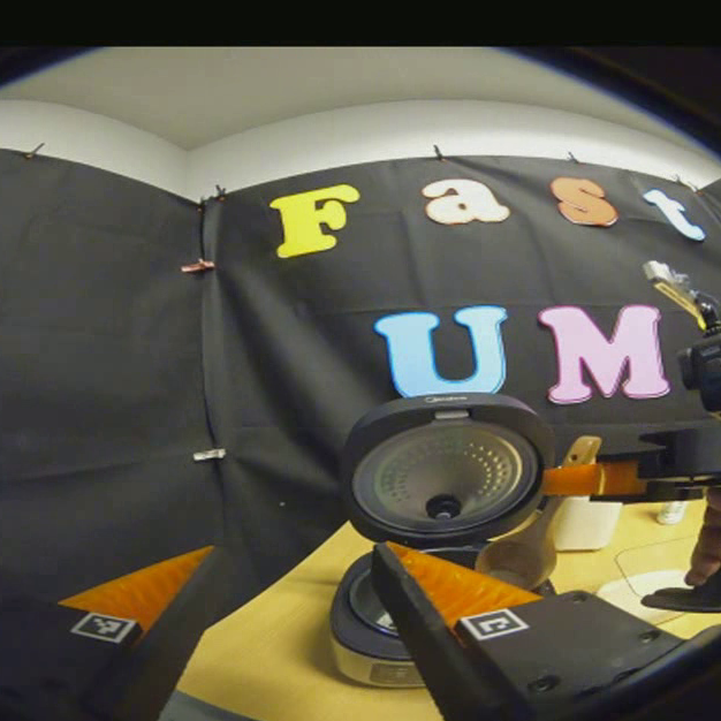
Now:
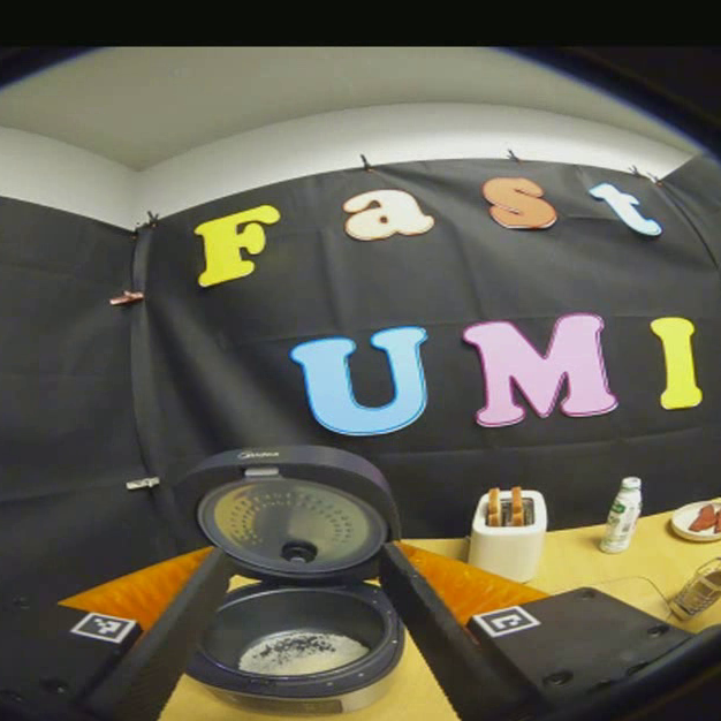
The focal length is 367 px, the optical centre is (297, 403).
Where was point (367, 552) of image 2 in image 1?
[506, 506]
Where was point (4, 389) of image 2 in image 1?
[71, 351]
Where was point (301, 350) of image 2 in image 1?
[385, 322]
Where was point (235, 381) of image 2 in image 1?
[316, 352]
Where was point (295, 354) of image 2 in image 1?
[379, 326]
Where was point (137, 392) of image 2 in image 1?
[207, 362]
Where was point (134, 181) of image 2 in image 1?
[185, 159]
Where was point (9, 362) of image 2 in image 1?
[78, 323]
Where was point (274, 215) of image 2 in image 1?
[354, 195]
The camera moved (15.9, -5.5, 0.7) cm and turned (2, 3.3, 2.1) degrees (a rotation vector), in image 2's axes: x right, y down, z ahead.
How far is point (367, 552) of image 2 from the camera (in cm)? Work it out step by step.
Match in image 1: (506, 506)
Lens distortion: too large to triangulate
Depth ≈ 37.3 cm
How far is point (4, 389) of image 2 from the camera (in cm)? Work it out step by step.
Match in image 1: (71, 351)
Lens distortion: too large to triangulate
Depth ≈ 71.6 cm
